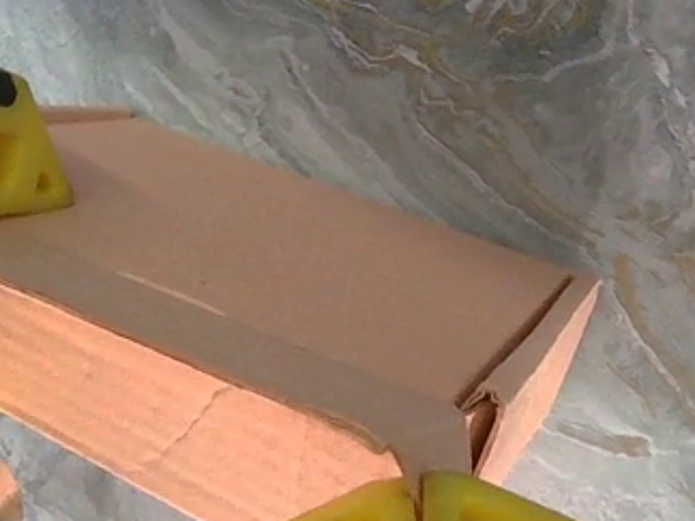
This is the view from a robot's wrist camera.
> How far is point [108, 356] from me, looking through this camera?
About 5.1 in.
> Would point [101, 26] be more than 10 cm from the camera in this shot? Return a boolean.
True
